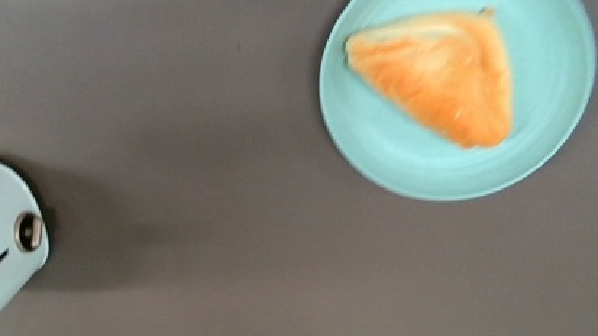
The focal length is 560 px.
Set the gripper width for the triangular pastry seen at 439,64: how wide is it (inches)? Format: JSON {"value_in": 3.9}
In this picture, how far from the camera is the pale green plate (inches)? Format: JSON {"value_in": 16.0}
